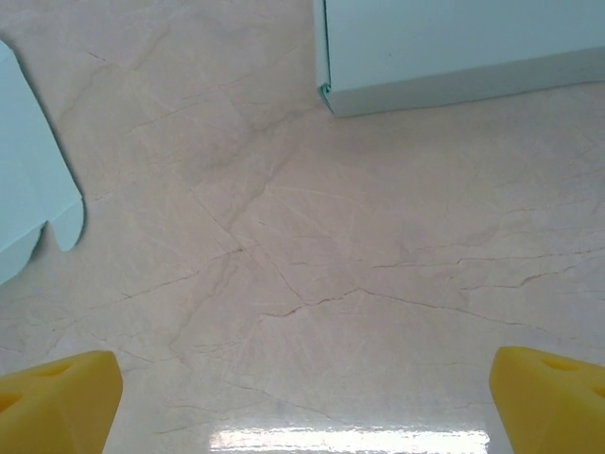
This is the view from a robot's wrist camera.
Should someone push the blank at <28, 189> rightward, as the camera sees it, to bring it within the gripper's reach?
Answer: yes
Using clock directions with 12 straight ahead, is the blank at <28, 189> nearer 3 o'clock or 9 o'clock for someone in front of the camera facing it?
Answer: 3 o'clock
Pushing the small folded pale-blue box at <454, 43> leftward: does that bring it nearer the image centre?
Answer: yes
